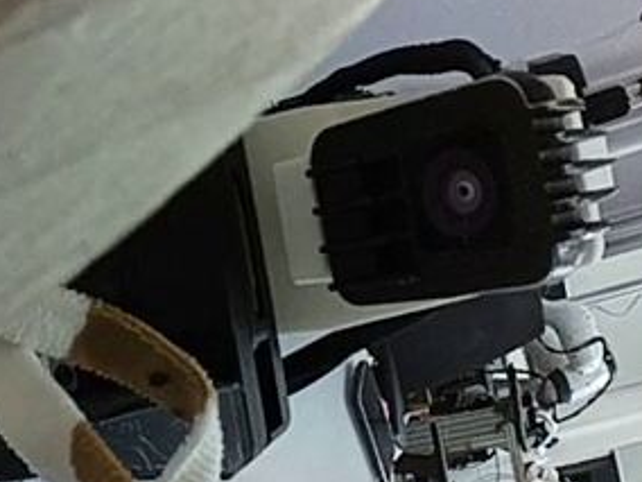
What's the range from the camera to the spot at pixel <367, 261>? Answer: I'd estimate 15.5 cm.
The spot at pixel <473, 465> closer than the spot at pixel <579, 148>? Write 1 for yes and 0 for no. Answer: 0
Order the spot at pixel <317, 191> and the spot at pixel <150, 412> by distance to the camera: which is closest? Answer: The spot at pixel <150, 412>, I think.
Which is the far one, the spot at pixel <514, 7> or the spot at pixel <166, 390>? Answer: The spot at pixel <514, 7> is farther.
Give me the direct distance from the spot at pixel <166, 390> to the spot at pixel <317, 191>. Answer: My estimate is 5.6 cm.
